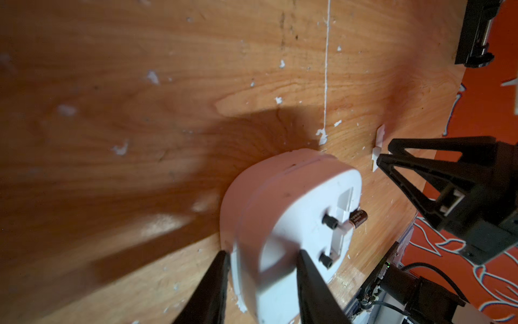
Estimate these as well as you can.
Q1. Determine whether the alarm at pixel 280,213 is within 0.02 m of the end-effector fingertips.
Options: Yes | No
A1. No

